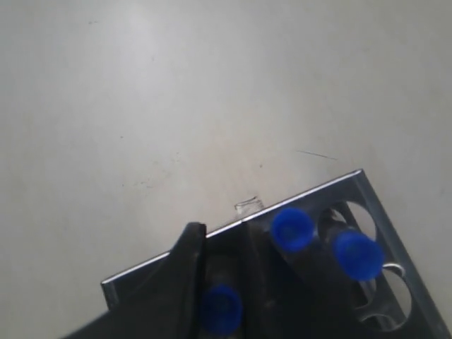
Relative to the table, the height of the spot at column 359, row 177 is 89 mm.
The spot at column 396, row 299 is 84 mm above the table.
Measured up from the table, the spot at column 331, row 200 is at 89 mm.
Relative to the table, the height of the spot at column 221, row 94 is 0 mm.
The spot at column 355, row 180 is 89 mm above the table.
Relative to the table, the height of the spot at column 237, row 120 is 0 mm.
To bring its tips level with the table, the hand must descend 96 mm.
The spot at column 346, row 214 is 87 mm above the table.
